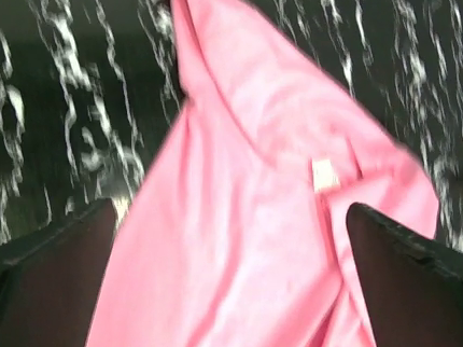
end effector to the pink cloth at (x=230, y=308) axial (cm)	7.7
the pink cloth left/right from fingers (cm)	0.4 left
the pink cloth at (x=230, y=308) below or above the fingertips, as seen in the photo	below
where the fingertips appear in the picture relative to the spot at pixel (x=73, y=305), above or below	above
